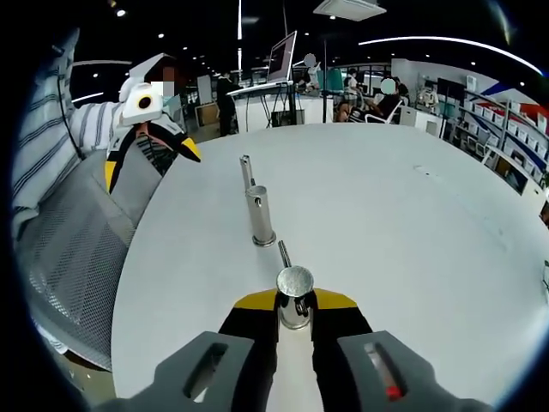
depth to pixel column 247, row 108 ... 175.6 cm
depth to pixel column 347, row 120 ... 201.0 cm
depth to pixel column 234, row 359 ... 4.4 cm
